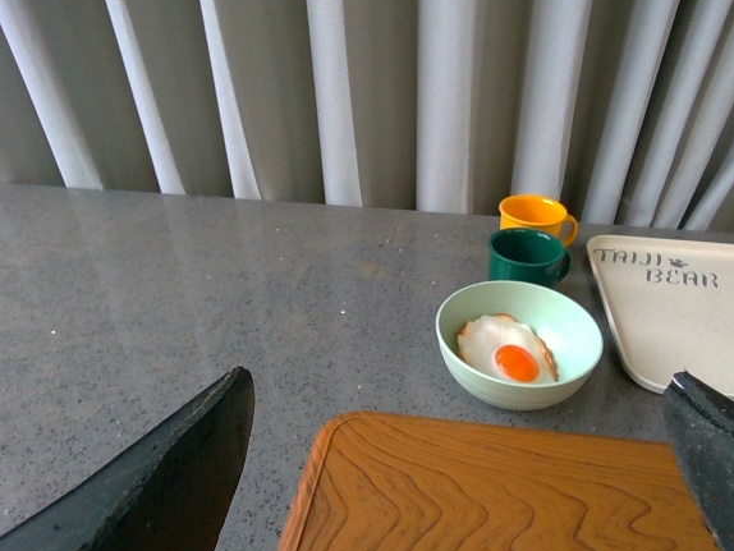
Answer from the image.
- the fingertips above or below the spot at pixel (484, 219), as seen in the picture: below
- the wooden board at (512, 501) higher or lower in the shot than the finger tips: lower
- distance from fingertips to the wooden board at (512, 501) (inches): 10
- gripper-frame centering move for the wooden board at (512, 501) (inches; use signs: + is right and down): 2, 8
